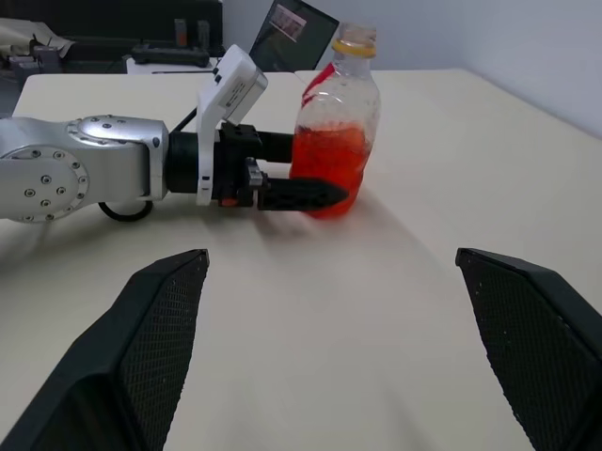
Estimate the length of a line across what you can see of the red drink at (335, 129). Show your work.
True size ≈ 16.6 cm
Edges: (315, 217), (359, 27)
Size in the image = √((359 - 315)² + (217 - 27)²) = 195 px
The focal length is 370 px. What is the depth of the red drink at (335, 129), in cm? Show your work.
Depth = focal length × true size / size in the image = 370 × 16.6 / 195 = 31.5 cm
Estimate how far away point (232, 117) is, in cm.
29.4
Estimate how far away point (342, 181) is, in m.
0.337
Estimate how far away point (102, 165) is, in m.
0.265
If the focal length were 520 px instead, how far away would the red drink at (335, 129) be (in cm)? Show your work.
Depth = focal length × true size / size in the image = 520 × 16.6 / 195 = 44.3 cm
